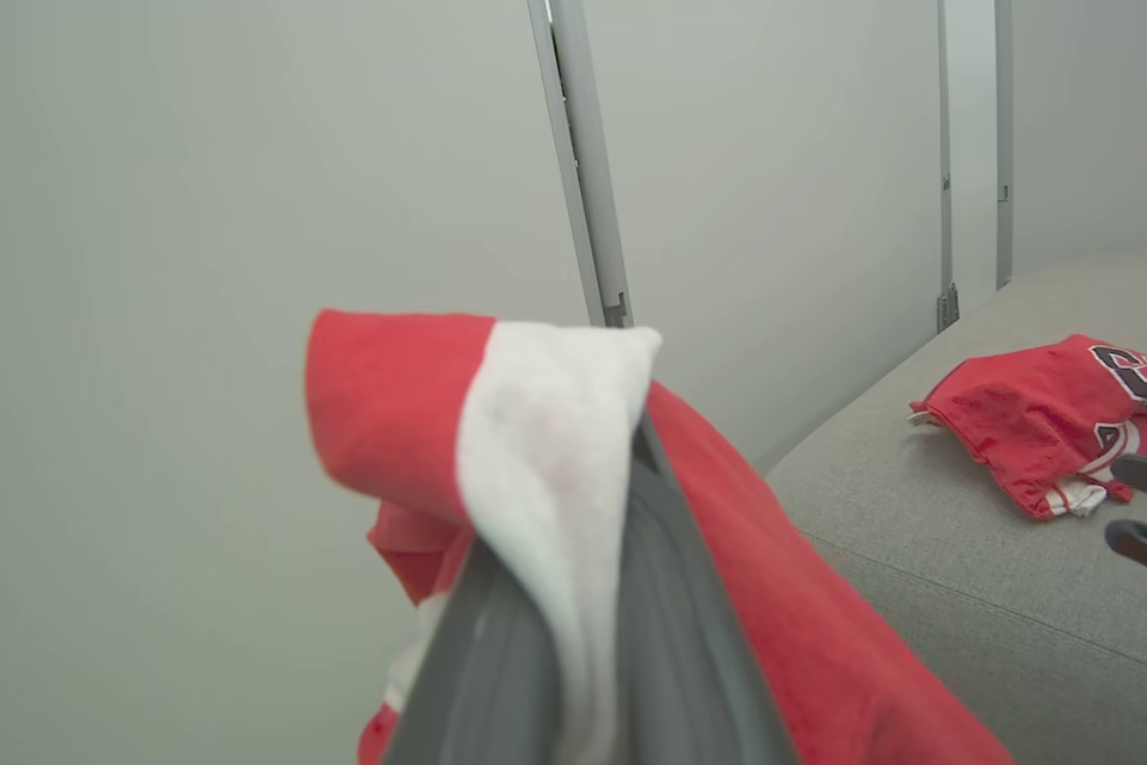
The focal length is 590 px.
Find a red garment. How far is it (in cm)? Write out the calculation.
Pixel: (1058, 406)
Edge pixels: (995, 479), (1114, 345)
Apparent size = sqrt((1114 - 995)**2 + (479 - 345)**2) = 179 px
Real size ~ 14.3 cm
Depth = focal length * real size / apparent size = 590 * 14.3 / 179 = 47.1 cm
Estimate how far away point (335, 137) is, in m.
0.534
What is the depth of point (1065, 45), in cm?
121.4
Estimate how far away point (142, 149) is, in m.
0.442
